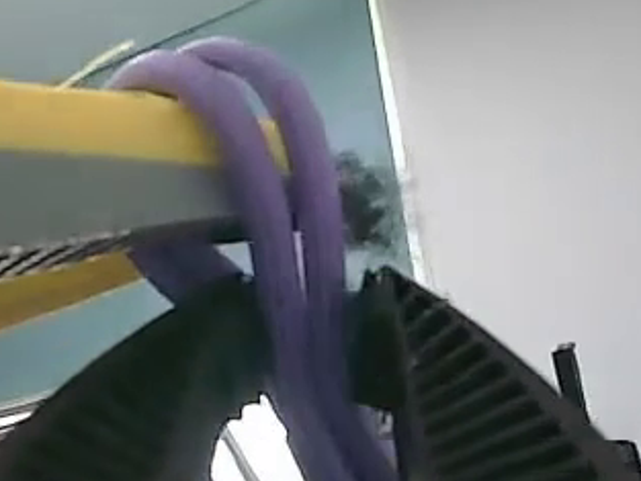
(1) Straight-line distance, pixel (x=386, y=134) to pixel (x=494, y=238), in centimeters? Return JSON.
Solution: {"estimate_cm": 49.4}
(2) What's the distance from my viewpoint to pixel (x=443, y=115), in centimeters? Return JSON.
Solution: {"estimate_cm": 254.6}
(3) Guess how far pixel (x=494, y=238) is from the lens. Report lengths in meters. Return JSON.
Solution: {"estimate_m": 2.392}
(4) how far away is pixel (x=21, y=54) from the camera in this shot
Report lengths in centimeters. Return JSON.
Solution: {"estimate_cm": 331.6}
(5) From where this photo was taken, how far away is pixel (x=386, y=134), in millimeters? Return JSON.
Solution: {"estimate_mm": 2684}
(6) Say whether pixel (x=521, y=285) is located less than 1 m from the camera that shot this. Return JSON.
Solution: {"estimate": false}
